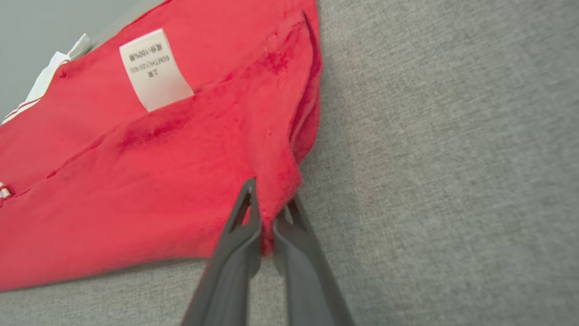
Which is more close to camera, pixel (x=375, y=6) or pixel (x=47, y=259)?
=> Pixel (x=375, y=6)
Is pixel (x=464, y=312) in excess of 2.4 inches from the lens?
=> Yes
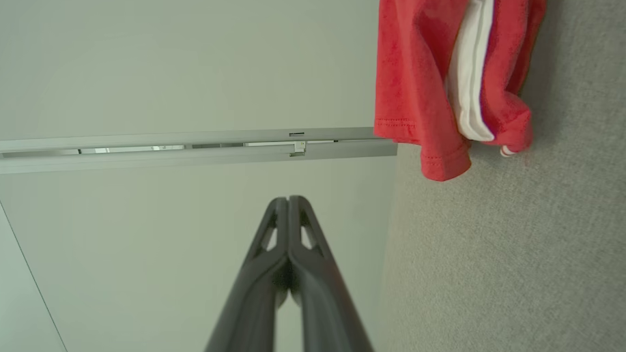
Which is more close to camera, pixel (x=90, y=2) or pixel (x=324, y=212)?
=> Pixel (x=90, y=2)
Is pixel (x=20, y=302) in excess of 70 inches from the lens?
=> No
